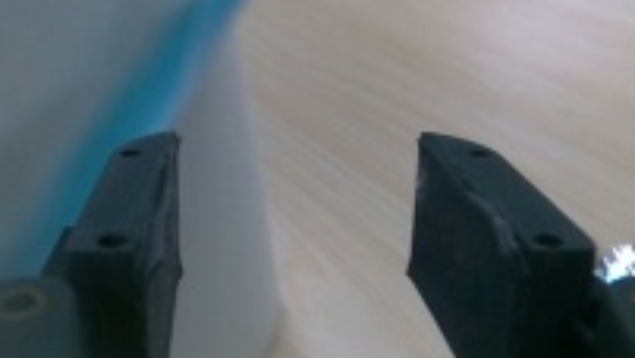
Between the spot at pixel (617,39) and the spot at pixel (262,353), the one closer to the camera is the spot at pixel (262,353).
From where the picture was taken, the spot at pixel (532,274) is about 0.075 m away.
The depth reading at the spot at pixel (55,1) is 0.118 m.
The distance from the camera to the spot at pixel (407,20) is 0.459 m.
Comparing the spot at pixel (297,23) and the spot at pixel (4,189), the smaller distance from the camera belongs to the spot at pixel (4,189).
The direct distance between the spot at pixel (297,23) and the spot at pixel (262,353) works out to 0.258 m.
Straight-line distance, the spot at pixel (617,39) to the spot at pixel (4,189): 0.386 m.
